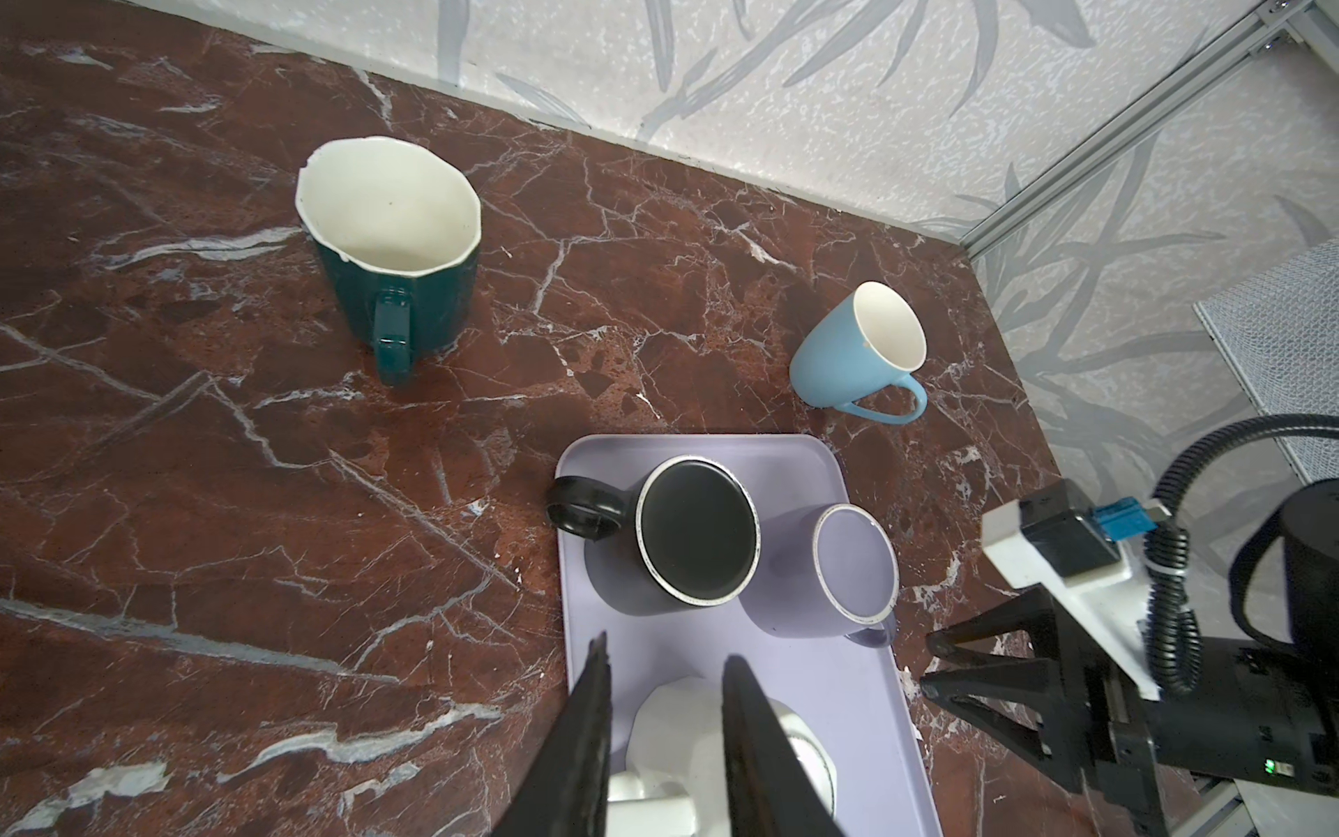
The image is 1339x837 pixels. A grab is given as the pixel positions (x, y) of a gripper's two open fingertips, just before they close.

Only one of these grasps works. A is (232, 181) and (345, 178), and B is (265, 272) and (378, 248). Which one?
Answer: B

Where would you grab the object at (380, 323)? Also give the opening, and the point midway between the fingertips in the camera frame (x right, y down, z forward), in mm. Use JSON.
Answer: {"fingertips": [[319, 293], [490, 264]], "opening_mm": 90, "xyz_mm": [-144, -73, 266]}

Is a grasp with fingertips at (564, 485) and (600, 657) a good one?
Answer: No

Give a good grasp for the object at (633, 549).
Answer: [[629, 472], [688, 625]]

